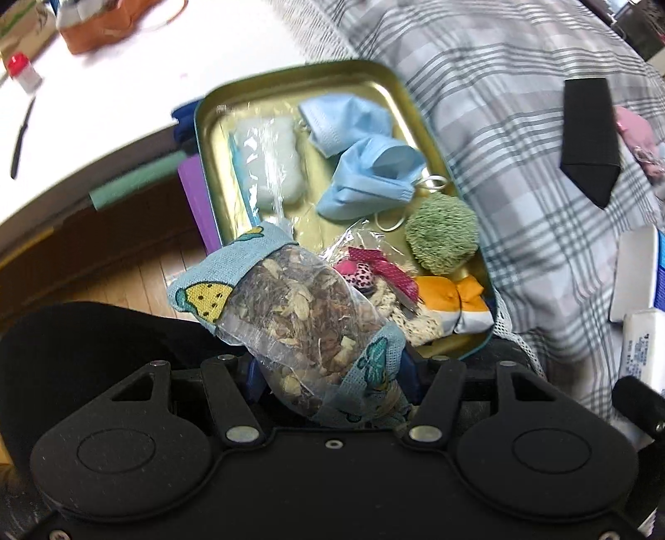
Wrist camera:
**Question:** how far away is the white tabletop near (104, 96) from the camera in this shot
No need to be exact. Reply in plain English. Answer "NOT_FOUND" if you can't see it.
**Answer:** It's 10 inches away.

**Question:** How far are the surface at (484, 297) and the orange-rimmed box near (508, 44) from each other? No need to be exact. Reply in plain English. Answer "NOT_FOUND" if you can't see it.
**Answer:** NOT_FOUND

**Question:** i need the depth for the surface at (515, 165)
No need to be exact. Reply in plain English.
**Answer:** About 9 inches.

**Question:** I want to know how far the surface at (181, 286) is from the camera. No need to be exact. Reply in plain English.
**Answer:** The surface at (181, 286) sits about 5 inches away.

